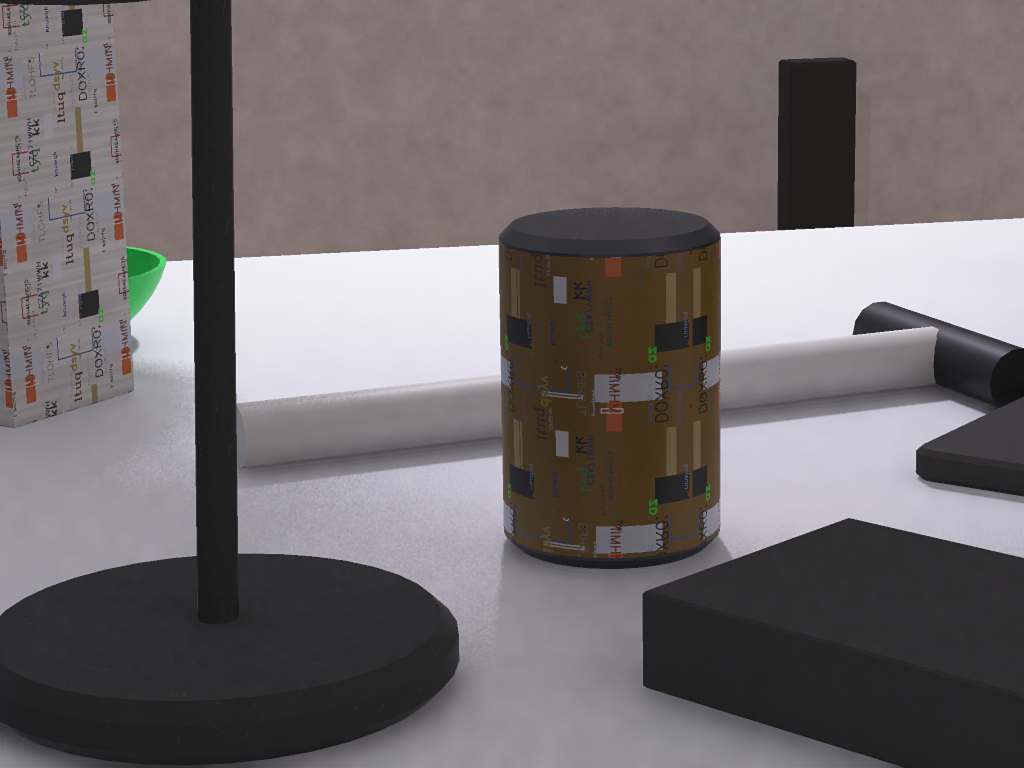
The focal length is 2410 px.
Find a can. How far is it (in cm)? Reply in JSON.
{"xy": [610, 385], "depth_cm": 77.5}
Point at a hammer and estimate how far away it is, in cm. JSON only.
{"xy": [746, 382], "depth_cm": 98.8}
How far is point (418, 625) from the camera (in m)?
0.687
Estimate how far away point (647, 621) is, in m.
0.680
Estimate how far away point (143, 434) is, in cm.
97.9
